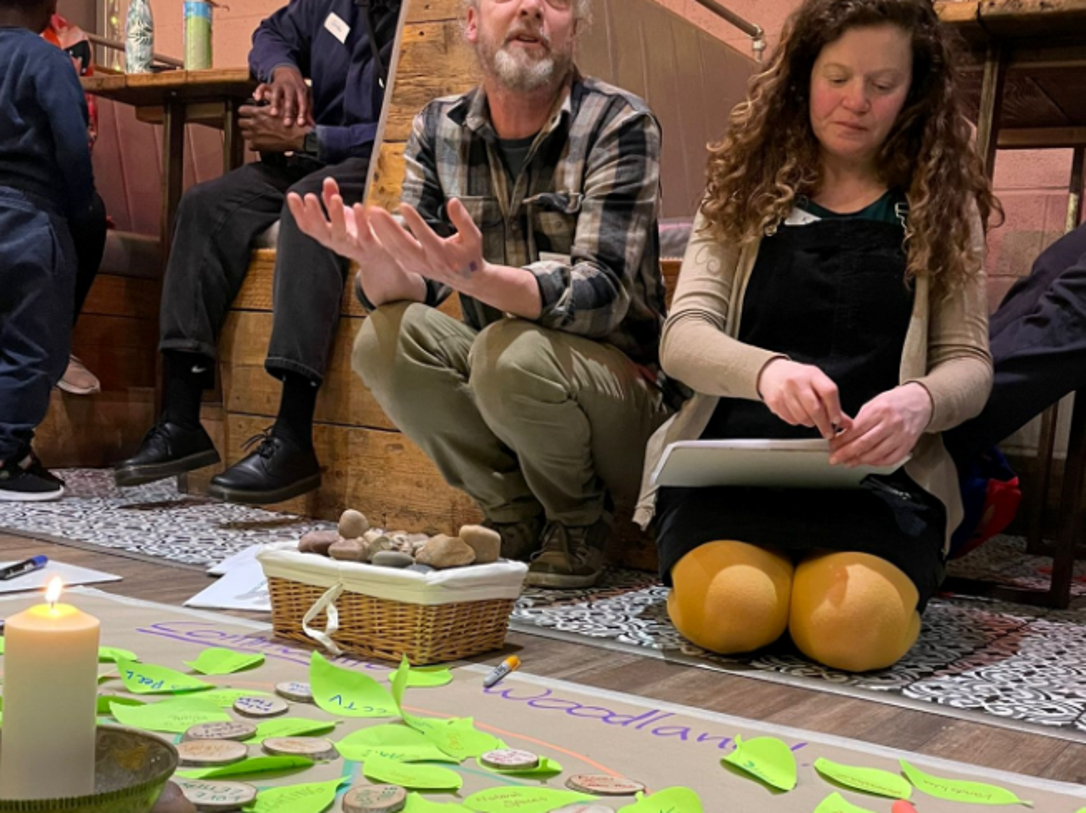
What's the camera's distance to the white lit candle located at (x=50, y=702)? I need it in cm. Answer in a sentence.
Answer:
From the viewpoint of this photo, the white lit candle located at (x=50, y=702) is 99.8 centimeters away.
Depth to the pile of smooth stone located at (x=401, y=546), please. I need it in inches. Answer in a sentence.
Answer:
Looking through the camera, the pile of smooth stone located at (x=401, y=546) is about 71.6 inches away.
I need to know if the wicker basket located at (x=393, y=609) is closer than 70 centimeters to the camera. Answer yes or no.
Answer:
no
